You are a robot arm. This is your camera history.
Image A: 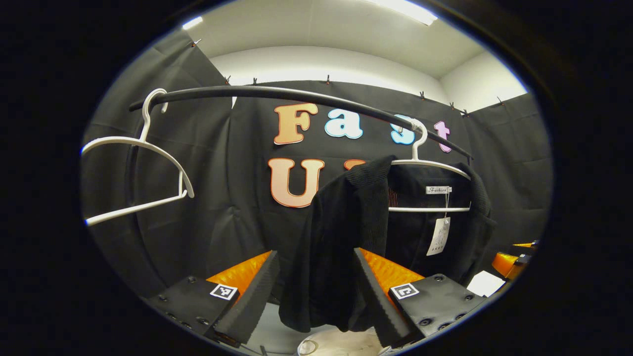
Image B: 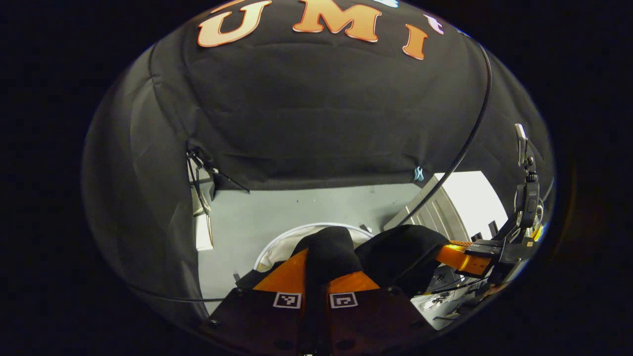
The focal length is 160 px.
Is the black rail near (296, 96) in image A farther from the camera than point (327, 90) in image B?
Nope
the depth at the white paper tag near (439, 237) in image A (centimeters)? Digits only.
20.8
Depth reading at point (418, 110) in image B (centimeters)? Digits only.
71.9
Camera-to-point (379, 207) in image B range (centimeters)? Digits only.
102.2
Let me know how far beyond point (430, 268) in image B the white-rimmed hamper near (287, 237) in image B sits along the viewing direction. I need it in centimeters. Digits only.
26.0
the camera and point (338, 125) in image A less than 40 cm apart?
Nope
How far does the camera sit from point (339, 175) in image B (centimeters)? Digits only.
107.2
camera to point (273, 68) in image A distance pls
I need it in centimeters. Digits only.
103.3
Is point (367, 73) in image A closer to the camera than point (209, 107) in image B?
Nope
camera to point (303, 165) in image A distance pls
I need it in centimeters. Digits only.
93.1
